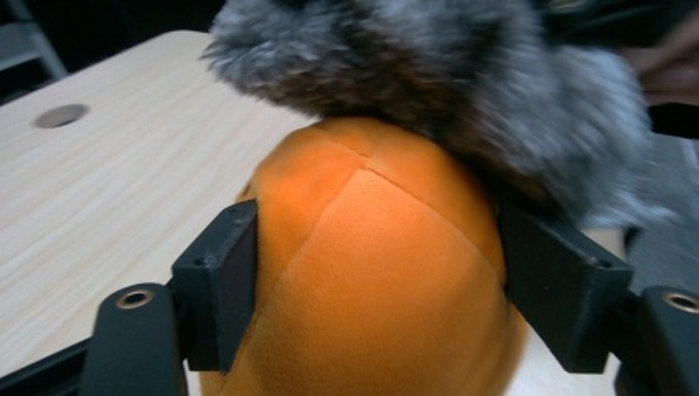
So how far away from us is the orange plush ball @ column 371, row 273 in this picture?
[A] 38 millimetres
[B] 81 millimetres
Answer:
[B]
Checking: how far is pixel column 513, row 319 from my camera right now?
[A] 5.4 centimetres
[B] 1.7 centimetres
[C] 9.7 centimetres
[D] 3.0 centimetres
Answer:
[C]
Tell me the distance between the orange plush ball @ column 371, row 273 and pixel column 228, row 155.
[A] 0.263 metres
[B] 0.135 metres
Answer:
[A]
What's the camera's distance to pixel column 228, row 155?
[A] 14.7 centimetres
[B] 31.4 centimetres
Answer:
[B]
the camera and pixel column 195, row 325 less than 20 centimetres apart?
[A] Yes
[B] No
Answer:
[A]
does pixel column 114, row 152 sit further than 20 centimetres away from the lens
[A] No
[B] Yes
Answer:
[B]
